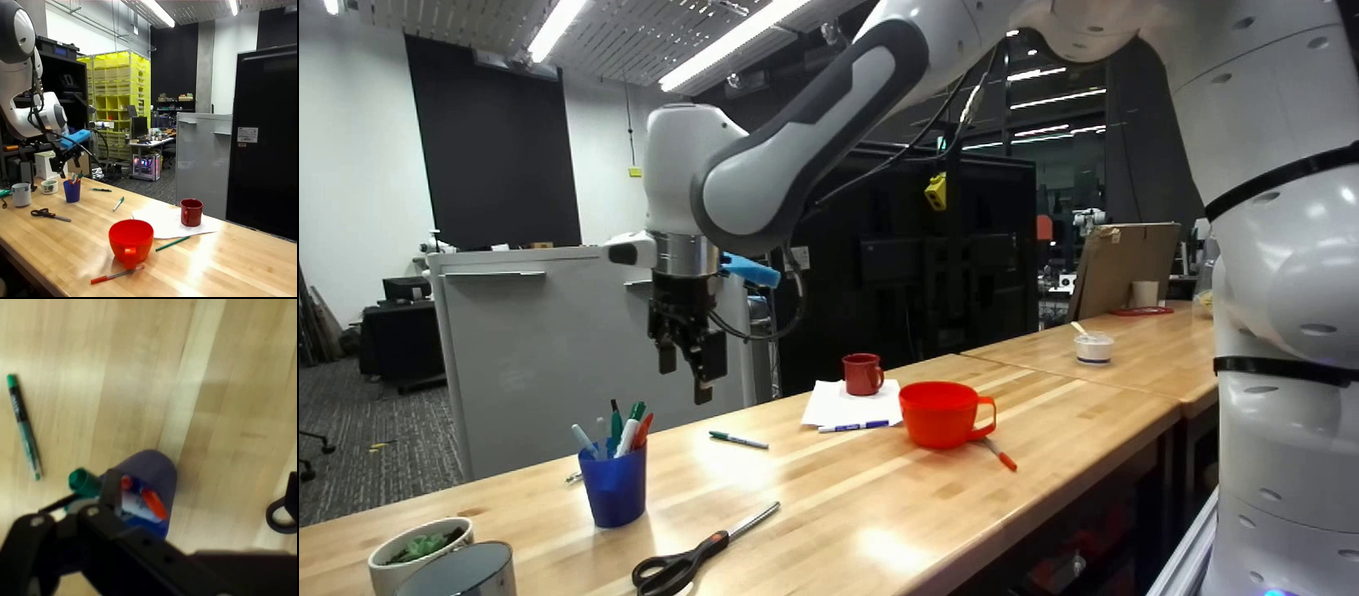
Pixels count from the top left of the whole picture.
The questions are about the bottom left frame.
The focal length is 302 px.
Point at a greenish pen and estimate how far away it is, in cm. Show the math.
Pixel: (23, 427)
Opposite edges: (10, 374), (39, 479)
Size in pixels = sqrt((39 - 10)^2 + (479 - 374)^2) = 109 px
Physical size ≈ 13.6 cm
Depth = focal length * physical size / size in pixels = 302 * 13.6 / 109 = 37.7 cm
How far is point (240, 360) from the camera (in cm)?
30.1
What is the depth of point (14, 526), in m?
0.102
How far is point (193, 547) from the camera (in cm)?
37.7
